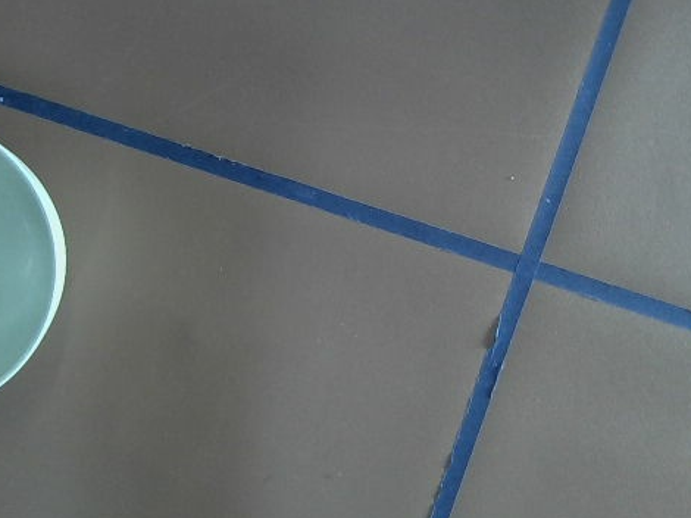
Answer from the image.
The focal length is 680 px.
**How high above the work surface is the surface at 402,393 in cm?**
It's 0.0 cm up.

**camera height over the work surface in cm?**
It's 35.5 cm up.

